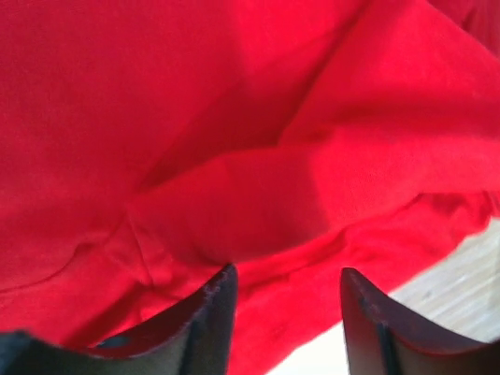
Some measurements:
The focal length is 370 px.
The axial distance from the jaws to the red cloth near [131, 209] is 16 mm.
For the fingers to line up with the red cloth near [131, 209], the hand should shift 63 mm left.
